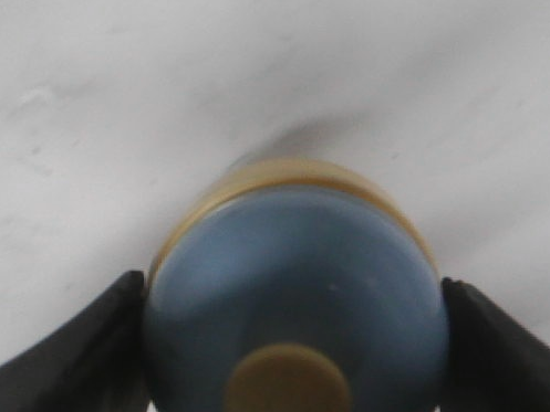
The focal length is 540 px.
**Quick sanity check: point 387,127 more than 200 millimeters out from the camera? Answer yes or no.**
No

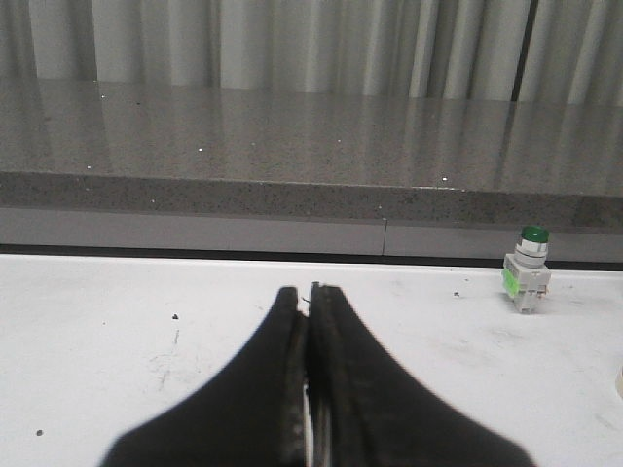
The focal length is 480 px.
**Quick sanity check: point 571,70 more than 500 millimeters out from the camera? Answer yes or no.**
Yes

